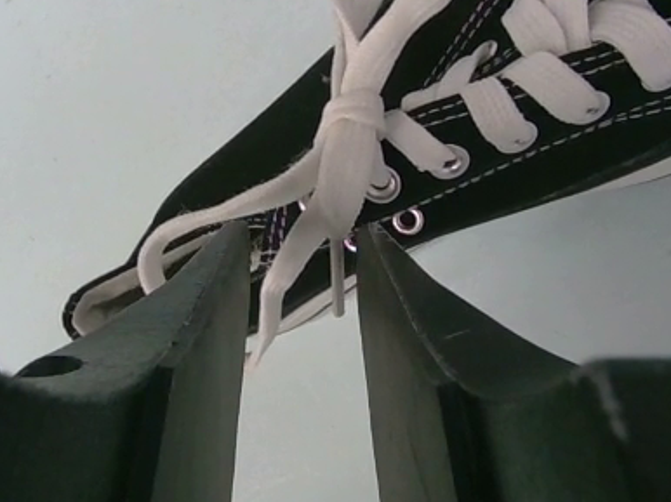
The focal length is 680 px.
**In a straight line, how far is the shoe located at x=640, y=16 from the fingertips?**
8.5 centimeters in a straight line.

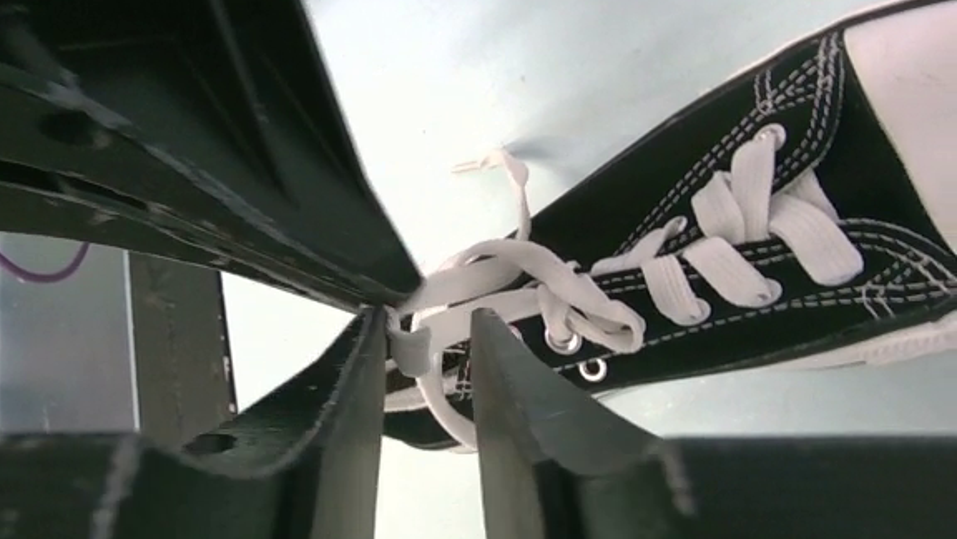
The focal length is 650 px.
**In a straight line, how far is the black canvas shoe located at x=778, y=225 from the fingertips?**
8.5 centimeters in a straight line.

